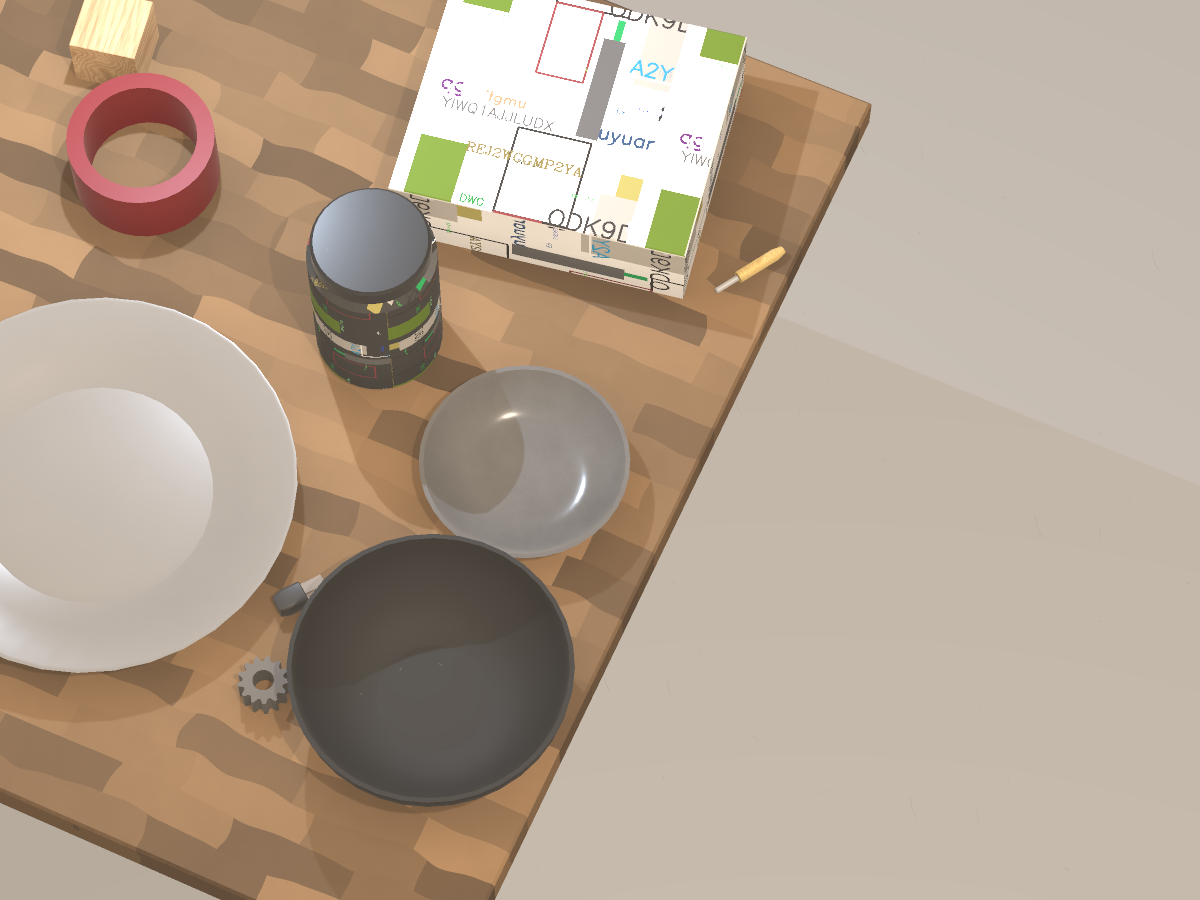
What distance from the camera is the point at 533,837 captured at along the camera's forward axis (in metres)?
3.425

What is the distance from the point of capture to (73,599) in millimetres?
2622

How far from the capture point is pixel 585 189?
105.56 inches

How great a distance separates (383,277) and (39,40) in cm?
38.0

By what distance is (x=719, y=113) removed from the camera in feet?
8.876

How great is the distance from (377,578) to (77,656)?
0.648ft

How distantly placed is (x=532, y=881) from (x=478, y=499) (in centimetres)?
82.5

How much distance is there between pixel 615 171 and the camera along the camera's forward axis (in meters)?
2.687

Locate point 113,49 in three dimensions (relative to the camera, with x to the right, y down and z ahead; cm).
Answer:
(-32.9, -27.1, 274.3)

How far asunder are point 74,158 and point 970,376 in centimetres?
113.5

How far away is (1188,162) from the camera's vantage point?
369.6 centimetres

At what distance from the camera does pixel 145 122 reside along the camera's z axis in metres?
2.772

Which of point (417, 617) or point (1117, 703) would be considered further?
point (1117, 703)

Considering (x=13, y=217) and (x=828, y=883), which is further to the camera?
(x=828, y=883)

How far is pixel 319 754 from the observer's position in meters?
2.519

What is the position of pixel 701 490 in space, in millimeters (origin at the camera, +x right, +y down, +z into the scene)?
(89, 36, 3558)

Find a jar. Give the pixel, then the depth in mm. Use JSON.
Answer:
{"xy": [375, 288], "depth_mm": 2566}

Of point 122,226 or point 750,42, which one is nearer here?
point 122,226
